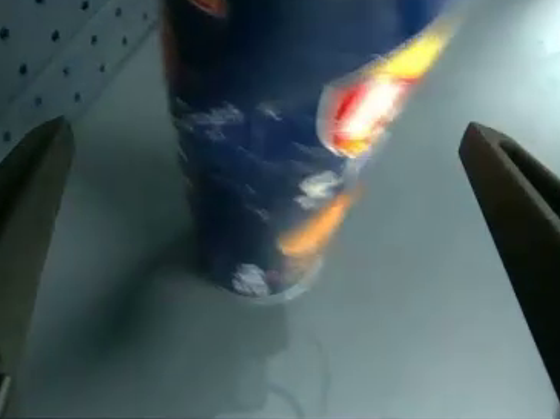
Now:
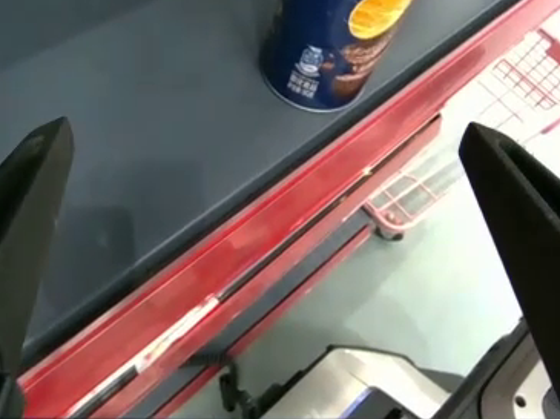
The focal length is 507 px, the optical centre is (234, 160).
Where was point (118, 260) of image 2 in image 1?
out of view
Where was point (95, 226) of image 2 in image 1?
out of view
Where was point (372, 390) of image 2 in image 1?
out of view
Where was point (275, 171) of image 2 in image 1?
out of view
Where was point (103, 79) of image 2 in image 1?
out of view
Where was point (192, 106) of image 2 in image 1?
out of view
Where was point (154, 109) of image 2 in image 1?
out of view
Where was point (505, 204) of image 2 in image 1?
on the gripper
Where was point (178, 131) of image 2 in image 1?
out of view
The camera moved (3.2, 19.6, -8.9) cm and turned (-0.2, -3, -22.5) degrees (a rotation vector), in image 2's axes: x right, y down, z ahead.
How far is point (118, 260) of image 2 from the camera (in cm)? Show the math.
Match in image 1: out of view, so can't triangulate
Estimated depth: about 23.8 cm
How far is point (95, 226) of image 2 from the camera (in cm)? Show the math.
Match in image 1: out of view, so can't triangulate
Estimated depth: about 24.4 cm
